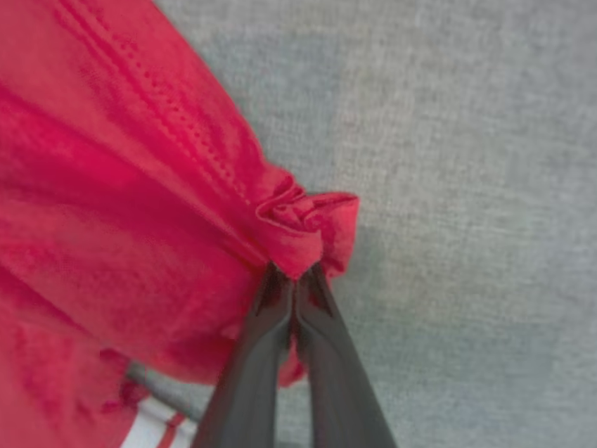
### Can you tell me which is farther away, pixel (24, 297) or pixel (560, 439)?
pixel (560, 439)

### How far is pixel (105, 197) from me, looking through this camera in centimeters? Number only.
8.4

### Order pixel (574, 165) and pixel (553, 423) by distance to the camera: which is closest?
pixel (574, 165)

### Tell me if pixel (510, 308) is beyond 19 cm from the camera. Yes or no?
No.

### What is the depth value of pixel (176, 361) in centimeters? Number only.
9.9

